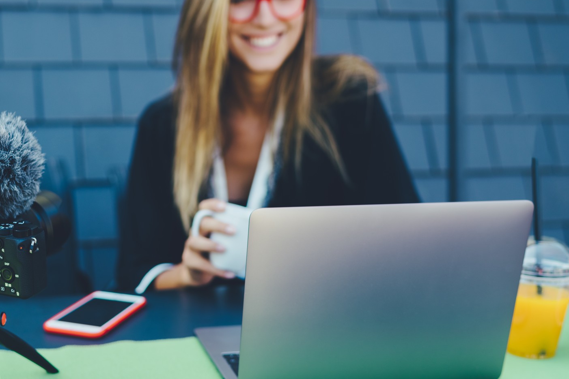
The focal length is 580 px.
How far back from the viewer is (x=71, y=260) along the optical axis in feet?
5.08

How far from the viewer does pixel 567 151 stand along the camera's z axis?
246 centimetres

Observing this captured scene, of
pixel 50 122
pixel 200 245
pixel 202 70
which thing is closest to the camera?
pixel 200 245

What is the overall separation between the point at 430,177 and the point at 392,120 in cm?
28

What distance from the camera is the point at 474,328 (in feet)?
2.40

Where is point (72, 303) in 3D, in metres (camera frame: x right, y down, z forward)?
(-0.40, 0.21, 1.06)

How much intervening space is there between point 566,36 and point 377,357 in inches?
86.4

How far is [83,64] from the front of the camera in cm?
195

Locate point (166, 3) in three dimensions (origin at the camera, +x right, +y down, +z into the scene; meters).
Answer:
(-0.42, -0.65, 2.02)

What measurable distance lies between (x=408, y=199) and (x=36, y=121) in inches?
49.0

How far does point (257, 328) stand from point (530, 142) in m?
2.09

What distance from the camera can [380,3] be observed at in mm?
2251

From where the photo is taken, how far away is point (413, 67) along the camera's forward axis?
2.30 m

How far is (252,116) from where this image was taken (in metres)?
1.79

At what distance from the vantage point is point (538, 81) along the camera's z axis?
2.43m

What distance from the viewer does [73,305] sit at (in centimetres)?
103

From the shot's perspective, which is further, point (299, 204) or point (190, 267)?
point (299, 204)

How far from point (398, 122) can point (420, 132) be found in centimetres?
10

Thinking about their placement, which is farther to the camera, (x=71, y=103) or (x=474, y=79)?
(x=474, y=79)

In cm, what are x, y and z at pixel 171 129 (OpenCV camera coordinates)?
(-33, -18, 169)

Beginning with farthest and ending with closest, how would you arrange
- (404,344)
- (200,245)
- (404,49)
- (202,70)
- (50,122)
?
(404,49) → (50,122) → (202,70) → (200,245) → (404,344)

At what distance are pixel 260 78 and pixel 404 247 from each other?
1144 mm

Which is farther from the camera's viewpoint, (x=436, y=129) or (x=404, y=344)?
(x=436, y=129)
